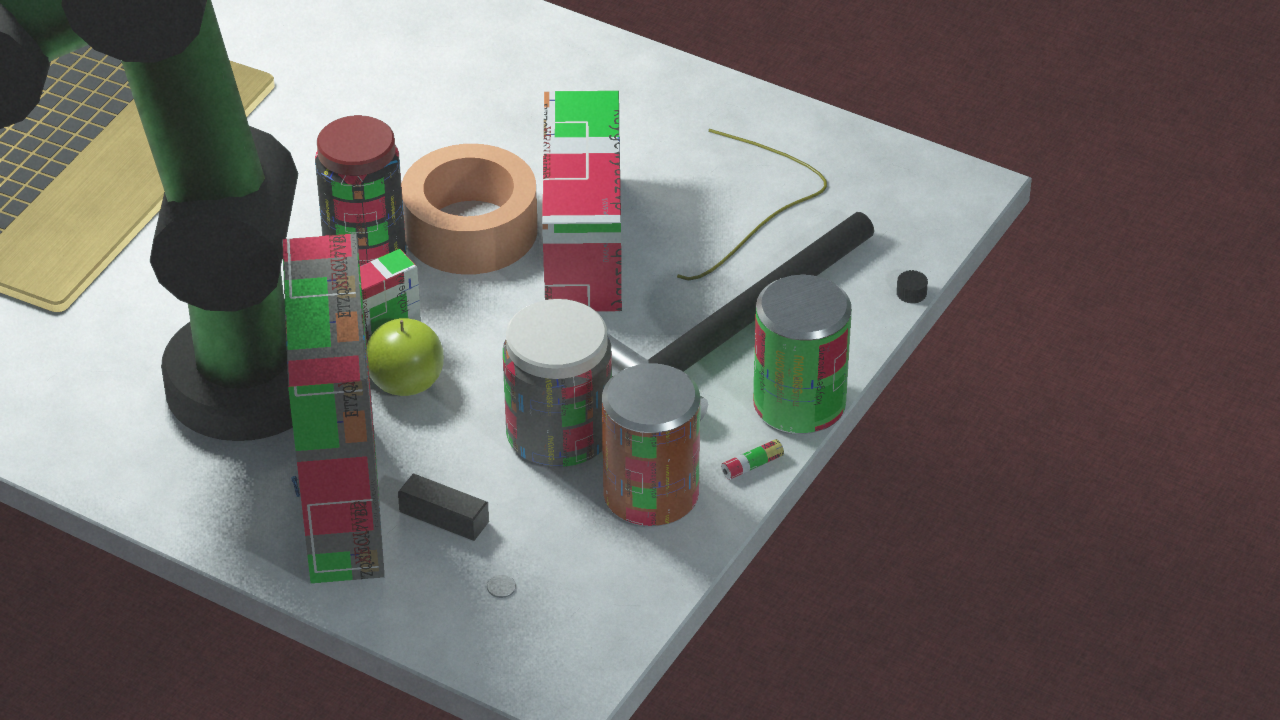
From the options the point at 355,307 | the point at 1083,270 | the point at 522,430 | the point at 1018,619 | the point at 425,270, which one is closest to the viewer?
the point at 355,307

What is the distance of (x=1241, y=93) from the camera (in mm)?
4087

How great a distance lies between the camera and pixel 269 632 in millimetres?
3403

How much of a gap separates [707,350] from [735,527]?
18.4 centimetres

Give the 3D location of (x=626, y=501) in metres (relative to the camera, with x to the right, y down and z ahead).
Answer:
(-0.010, 0.108, 2.342)

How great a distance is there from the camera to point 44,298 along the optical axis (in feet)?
8.306

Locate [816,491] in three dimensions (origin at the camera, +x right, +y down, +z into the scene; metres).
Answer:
(0.204, 0.152, 3.557)

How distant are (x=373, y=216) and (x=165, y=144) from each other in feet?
0.941

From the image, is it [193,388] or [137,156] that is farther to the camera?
[137,156]

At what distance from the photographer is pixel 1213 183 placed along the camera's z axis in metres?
3.953

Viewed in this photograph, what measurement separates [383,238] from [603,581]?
0.386 m

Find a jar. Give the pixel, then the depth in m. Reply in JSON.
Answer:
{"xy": [361, 185], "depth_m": 2.482}

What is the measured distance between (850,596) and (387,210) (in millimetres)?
1096

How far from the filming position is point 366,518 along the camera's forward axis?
227.5 cm

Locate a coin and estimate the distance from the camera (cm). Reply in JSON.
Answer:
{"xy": [501, 586], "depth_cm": 231.2}

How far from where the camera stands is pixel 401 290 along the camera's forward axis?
2.465 meters

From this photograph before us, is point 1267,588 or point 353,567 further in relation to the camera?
point 1267,588

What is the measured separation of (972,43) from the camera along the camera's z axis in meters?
4.166

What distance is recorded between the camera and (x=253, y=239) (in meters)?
2.290
